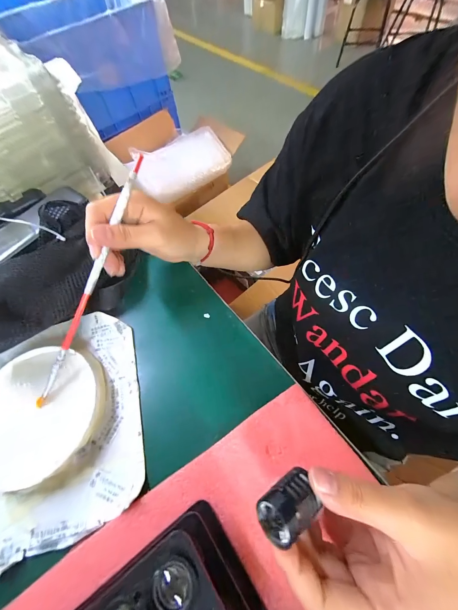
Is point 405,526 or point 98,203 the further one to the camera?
point 98,203

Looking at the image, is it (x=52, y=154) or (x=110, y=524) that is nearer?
(x=110, y=524)

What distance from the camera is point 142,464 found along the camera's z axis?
0.21 m

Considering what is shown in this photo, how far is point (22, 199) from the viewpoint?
314mm

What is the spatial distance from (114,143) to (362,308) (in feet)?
4.17

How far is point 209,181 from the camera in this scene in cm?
106.3

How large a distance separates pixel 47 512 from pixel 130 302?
0.644 ft

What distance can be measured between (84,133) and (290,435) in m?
0.45

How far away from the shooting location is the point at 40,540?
194mm

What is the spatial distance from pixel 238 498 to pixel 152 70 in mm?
1392

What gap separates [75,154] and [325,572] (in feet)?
1.62

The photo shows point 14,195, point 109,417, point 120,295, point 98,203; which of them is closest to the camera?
point 98,203

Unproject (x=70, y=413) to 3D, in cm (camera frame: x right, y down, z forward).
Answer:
(-14.8, 10.2, 22.7)

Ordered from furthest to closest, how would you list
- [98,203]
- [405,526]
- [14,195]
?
[14,195]
[98,203]
[405,526]

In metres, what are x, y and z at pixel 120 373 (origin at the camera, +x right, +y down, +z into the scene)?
(-0.112, 0.071, 0.252)

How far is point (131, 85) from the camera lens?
0.97 meters

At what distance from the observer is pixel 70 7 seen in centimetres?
102.1

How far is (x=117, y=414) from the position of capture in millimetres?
235

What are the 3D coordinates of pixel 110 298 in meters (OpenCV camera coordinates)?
(-0.134, -0.008, 0.273)

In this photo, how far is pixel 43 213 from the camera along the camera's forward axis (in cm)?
27.8

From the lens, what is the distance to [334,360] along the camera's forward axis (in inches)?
11.40

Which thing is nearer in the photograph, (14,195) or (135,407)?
(135,407)

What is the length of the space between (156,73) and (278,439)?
137.4 cm
